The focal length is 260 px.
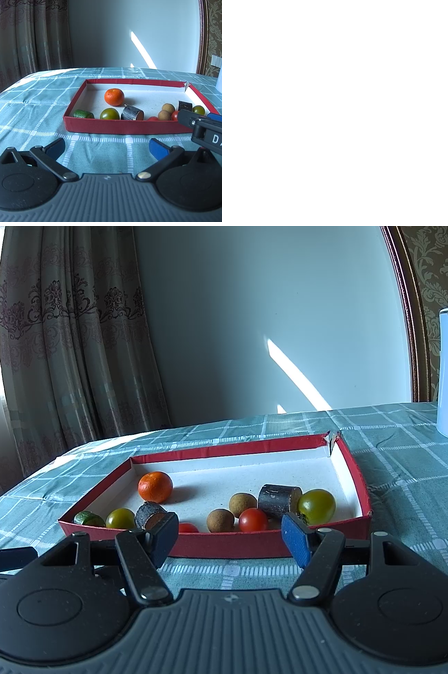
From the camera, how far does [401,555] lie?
6.4 centimetres

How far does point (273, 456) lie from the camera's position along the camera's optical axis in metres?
0.36

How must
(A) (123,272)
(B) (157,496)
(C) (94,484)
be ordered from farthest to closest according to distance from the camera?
1. (A) (123,272)
2. (C) (94,484)
3. (B) (157,496)

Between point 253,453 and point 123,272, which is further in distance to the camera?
point 123,272

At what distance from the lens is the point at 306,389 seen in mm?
1051

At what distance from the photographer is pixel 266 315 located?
1002mm

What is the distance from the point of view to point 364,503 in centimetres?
19.0

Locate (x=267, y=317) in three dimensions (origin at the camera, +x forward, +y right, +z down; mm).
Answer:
(1003, 184, -577)

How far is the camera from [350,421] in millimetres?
484

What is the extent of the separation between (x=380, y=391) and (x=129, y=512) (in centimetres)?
101.1

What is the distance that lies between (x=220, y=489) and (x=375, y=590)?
274mm

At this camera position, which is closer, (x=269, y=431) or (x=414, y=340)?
(x=269, y=431)

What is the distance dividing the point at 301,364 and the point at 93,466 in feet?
2.92

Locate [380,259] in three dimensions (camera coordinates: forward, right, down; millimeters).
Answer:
(662, 606, -758)

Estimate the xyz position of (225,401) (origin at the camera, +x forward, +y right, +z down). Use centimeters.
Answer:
(125.5, 0.9, -23.6)

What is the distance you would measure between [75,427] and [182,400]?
2.010 ft

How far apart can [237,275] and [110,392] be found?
77.5 cm

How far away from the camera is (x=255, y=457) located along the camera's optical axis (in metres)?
0.36

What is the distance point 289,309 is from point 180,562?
1055 mm

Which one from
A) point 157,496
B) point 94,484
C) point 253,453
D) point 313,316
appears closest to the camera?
point 157,496

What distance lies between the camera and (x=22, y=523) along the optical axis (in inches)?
12.24

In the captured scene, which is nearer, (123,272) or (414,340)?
(414,340)

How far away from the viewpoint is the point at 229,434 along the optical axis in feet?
1.77
